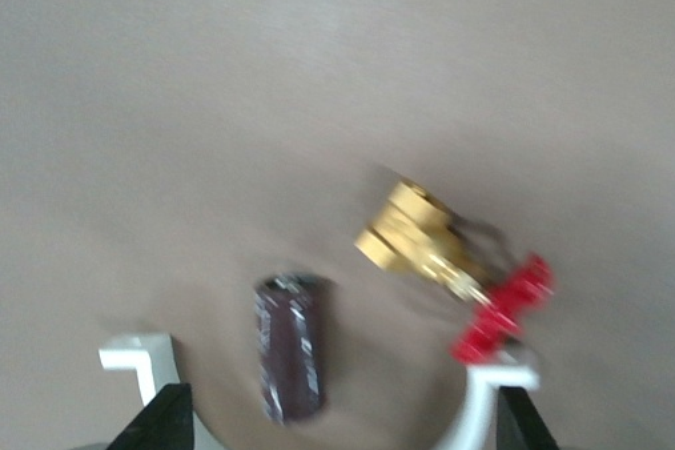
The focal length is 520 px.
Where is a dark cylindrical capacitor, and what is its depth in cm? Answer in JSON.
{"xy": [288, 300], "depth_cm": 22.1}
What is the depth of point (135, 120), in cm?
24.3
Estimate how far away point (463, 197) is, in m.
0.225
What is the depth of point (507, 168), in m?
0.220
